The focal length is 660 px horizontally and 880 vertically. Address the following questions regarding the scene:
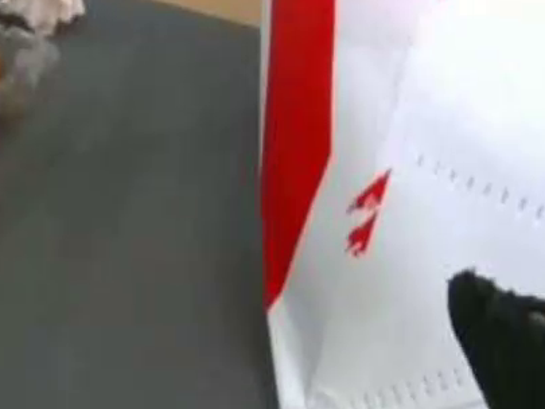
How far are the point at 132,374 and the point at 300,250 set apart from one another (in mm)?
77

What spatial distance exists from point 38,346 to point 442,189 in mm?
155

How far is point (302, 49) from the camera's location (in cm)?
23.6

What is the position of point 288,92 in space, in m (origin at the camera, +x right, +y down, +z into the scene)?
(0.004, -0.030, 0.246)

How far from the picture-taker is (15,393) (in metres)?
0.230

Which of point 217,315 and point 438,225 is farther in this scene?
point 217,315

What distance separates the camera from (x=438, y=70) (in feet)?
0.655

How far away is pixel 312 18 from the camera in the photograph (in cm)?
23.0

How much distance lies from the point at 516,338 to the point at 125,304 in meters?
0.200

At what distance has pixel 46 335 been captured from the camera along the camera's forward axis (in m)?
0.255

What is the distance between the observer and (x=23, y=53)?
371 mm

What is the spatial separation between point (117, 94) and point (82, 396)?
209 mm

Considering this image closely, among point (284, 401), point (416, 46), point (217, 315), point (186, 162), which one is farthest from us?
point (186, 162)

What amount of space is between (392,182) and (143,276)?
0.442 ft

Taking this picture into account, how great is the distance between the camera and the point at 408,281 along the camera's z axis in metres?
0.220

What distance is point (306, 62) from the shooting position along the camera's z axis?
233 millimetres

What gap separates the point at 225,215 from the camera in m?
0.360

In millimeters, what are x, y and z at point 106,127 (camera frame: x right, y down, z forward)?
(-99, -35, 385)

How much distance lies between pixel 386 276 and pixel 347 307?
1.5cm

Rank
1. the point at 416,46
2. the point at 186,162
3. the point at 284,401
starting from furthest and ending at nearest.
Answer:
the point at 186,162
the point at 284,401
the point at 416,46

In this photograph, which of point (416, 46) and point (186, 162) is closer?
point (416, 46)

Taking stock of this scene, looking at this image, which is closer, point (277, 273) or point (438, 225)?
point (438, 225)

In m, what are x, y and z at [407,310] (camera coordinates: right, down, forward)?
(0.042, 0.026, 0.224)
